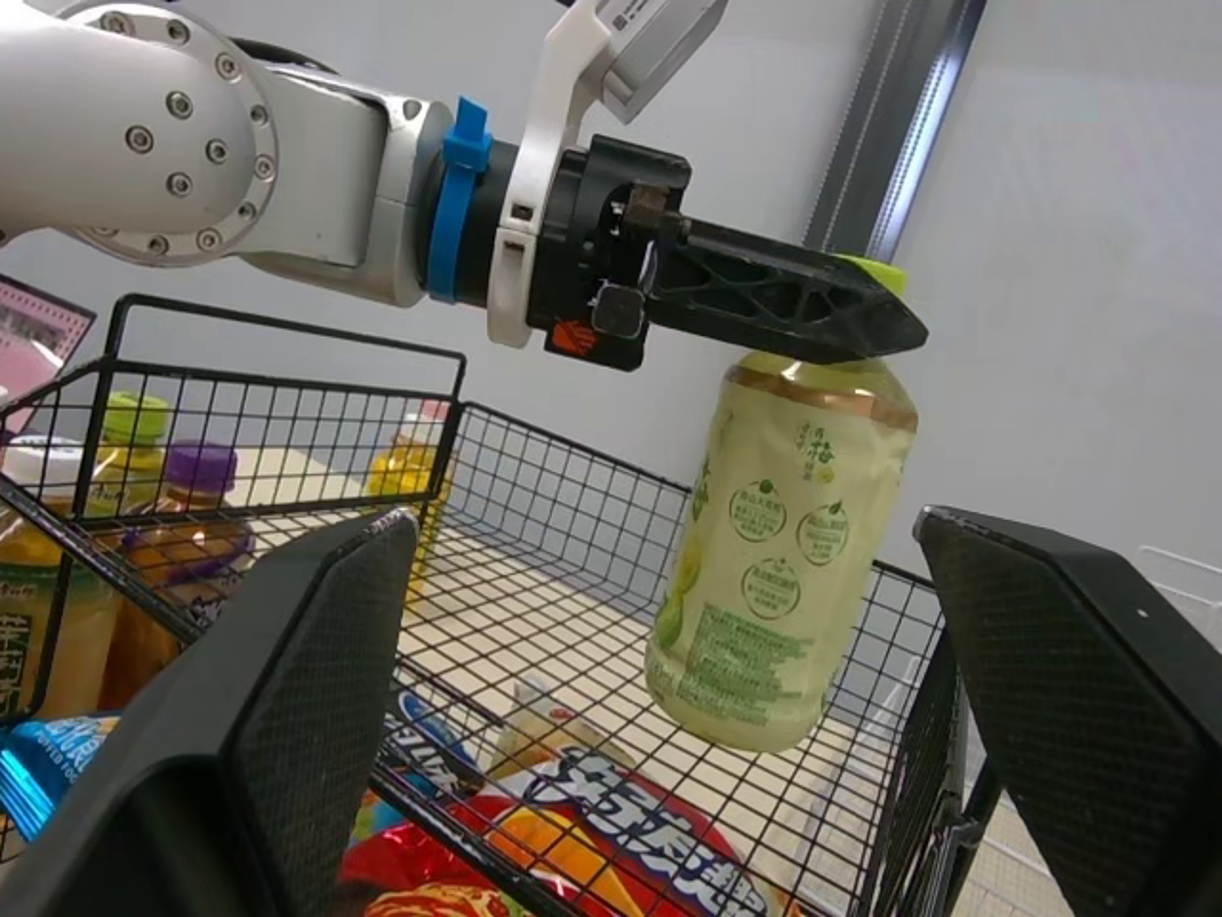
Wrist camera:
the cap at (197, 467) - width = 30 millimeters
distance from camera to the cap at (197, 467) = 340 millimeters
